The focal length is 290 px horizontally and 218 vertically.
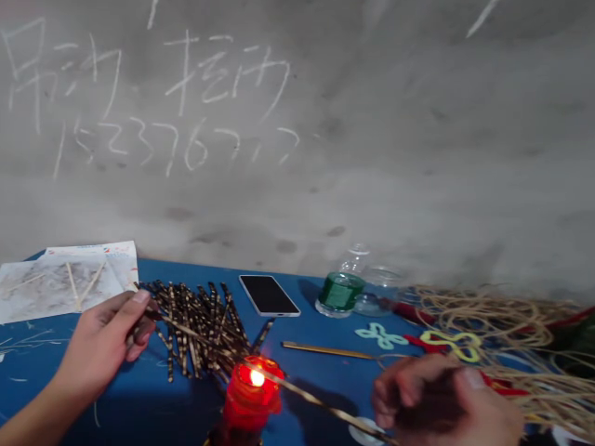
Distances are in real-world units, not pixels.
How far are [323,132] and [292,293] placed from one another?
431 mm

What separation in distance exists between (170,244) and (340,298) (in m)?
0.421

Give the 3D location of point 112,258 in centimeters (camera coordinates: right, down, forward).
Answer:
(-44.6, 11.3, 62.2)

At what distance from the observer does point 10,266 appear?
46.5 cm

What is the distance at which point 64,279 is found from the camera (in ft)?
1.542

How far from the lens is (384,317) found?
617 millimetres

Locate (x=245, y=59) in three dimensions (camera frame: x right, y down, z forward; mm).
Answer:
(-98, -391, 569)

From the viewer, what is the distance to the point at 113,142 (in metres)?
0.570

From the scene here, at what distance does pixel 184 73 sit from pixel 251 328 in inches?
24.90

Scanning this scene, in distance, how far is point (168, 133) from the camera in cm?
58.9

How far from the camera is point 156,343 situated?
37.0 cm

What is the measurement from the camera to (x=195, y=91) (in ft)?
1.872

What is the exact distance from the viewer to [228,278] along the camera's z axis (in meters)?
0.651

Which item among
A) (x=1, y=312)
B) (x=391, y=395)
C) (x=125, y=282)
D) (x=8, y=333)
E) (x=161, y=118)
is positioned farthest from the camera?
(x=161, y=118)

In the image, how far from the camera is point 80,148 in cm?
56.1

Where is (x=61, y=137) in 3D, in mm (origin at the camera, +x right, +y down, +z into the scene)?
(-507, -266, 540)

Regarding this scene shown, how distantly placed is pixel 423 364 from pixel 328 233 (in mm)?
532

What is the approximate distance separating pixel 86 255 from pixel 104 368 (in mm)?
548

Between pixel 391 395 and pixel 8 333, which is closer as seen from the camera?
pixel 391 395

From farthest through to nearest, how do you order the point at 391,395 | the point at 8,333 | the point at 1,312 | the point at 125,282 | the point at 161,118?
the point at 161,118 > the point at 125,282 > the point at 1,312 > the point at 8,333 > the point at 391,395

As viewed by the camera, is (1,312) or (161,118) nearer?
(1,312)

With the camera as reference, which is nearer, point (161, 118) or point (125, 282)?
point (125, 282)

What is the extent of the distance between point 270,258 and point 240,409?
1.830 feet
